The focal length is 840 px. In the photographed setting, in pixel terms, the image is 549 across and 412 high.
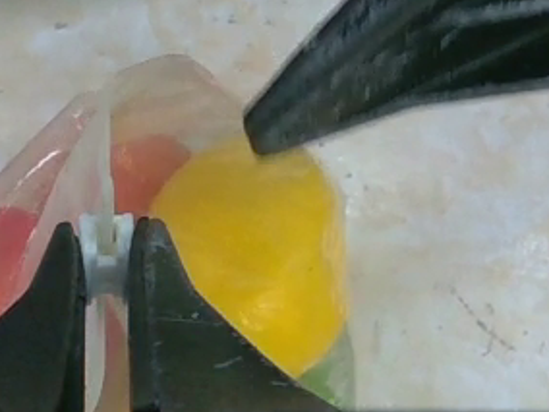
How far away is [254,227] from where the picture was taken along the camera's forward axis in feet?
0.791

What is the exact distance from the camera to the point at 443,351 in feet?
1.194

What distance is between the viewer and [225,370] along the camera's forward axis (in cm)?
8.6

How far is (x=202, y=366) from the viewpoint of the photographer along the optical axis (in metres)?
0.086

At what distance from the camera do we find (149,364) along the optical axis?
0.087 m

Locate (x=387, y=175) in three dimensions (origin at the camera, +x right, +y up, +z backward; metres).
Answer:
(0.047, 0.014, -0.383)

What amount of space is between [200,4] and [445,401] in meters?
0.381

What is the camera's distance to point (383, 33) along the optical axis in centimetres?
12.6

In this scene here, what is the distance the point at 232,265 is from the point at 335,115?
0.340 feet

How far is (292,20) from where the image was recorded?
1.316 feet

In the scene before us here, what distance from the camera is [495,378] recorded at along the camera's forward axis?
0.362 m

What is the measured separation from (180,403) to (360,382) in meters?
0.289

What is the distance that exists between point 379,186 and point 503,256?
0.057 m

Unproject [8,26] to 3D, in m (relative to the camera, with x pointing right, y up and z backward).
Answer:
(-0.131, 0.088, -0.390)

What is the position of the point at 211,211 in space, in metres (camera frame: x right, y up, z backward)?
(-0.019, -0.001, -0.241)

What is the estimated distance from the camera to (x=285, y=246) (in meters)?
0.242
